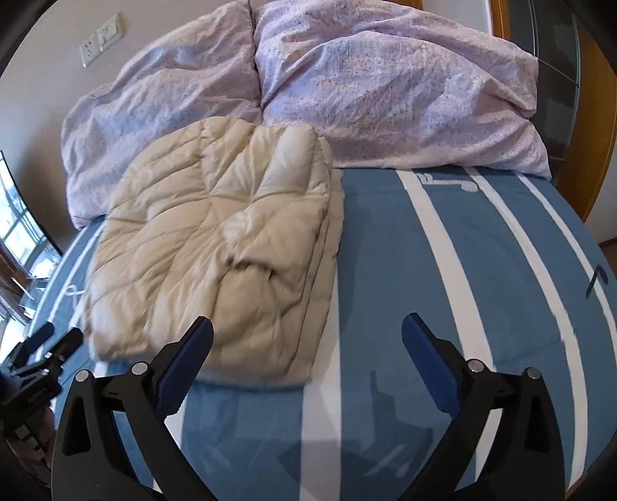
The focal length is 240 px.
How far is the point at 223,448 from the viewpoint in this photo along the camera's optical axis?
0.414 feet

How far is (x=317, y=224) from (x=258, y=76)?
35.8 cm

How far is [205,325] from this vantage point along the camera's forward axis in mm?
98

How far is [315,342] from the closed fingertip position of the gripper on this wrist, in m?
0.043

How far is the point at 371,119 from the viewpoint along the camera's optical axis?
0.309 metres

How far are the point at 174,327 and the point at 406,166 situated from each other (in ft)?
1.216

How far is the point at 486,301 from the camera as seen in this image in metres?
0.172

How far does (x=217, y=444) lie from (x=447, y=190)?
396 mm

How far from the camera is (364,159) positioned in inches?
14.12

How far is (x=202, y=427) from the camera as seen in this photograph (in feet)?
0.453

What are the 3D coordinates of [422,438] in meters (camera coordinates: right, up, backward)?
(0.079, -0.128, -0.112)

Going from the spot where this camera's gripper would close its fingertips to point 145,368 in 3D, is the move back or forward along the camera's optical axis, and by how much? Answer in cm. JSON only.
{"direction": "back", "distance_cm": 6.6}

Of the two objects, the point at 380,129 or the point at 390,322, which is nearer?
the point at 390,322

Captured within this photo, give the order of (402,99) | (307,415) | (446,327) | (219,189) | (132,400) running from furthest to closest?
(402,99) > (219,189) > (446,327) > (307,415) > (132,400)

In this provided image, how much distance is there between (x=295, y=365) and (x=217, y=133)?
240 mm

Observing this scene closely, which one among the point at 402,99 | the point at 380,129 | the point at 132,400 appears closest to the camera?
the point at 132,400

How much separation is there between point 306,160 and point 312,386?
0.188 m

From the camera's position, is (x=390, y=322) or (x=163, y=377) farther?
(x=390, y=322)

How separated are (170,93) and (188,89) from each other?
3.8 cm

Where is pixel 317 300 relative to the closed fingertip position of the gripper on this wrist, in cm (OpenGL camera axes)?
(0.6, 0.0, -4.7)

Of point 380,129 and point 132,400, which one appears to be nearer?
point 132,400

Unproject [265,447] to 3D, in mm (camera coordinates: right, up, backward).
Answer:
(-30, -139, -126)

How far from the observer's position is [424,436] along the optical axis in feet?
0.369

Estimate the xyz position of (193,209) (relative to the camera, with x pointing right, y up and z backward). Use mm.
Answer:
(-97, 37, -185)

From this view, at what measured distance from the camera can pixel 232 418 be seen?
0.472 feet

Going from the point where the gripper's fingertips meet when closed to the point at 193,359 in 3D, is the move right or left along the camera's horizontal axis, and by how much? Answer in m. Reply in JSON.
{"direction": "left", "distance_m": 0.049}

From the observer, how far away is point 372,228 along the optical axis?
0.262m
